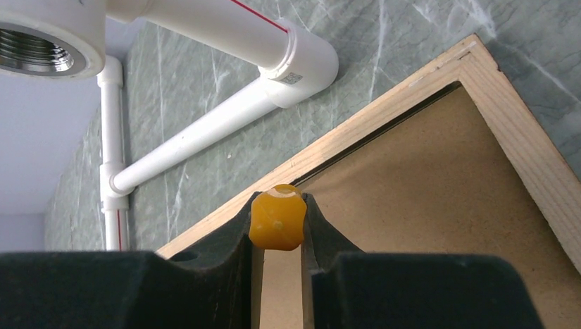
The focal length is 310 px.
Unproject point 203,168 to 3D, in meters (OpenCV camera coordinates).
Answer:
(-0.086, 0.003, 0.304)

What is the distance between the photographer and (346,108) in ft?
0.635

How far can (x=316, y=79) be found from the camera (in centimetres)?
18.2

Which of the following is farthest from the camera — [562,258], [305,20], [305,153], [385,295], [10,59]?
[305,20]

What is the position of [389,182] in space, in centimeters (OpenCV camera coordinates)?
(5.3, 0.9, 16.2)

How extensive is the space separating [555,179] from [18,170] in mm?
892

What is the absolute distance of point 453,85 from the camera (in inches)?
5.36

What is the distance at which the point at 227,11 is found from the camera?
131 mm

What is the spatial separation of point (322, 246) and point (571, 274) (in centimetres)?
10.4

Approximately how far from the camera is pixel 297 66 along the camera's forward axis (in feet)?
0.545

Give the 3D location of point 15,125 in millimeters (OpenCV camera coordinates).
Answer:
(-494, -70, 553)

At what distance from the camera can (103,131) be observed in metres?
0.440

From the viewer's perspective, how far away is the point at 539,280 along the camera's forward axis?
0.118m

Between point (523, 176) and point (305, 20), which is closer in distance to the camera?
point (523, 176)

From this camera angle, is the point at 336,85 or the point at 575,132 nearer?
the point at 575,132

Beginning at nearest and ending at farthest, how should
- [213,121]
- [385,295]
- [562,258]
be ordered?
[385,295]
[562,258]
[213,121]

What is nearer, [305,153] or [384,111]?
[384,111]

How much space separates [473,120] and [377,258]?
0.130 metres

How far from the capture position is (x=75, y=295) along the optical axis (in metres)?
0.031

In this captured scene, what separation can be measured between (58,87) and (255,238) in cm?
57.7

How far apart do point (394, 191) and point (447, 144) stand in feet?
0.116

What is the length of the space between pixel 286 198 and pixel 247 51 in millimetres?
85

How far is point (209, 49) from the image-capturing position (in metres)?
0.308
